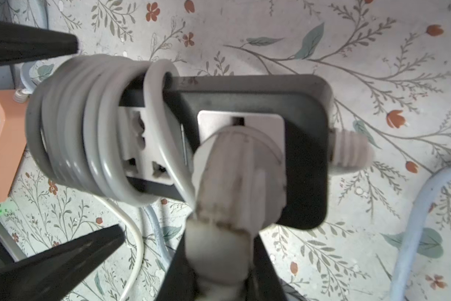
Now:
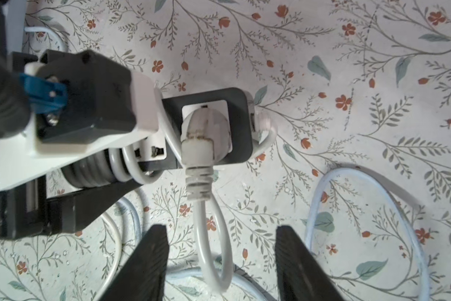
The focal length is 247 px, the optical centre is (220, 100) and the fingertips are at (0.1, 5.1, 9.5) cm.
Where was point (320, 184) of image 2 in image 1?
[427, 189]
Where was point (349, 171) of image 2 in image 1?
out of view
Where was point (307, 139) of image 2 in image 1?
[399, 112]
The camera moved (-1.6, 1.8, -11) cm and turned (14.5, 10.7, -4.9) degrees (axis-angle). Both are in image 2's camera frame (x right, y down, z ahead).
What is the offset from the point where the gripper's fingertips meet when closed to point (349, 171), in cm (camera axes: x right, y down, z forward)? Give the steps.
In image 1: out of view, so can't triangulate
Estimated depth ≈ 26.4 cm
Right of the camera ≈ 13.8 cm
Down from the camera ≈ 7.1 cm
From the fingertips = (right, down, depth) − fingertips = (13.8, 7.1, 26.4) − (0.1, 5.1, 9.5) = (13.7, 2.0, 16.9) cm
Between the fingers? no
